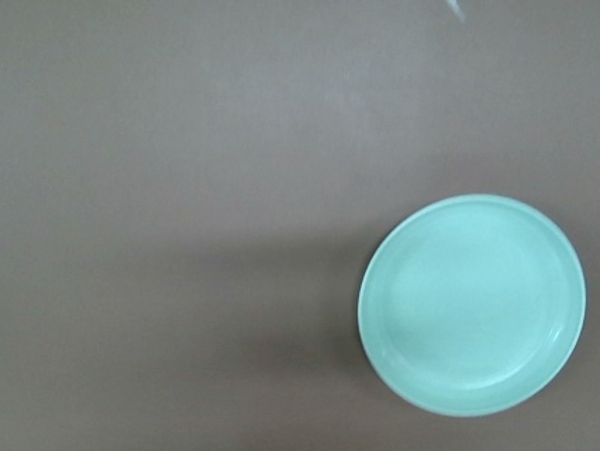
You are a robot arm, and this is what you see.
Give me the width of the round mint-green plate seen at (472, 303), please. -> 19.6 cm.
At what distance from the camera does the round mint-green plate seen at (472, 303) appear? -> 48.9 cm.
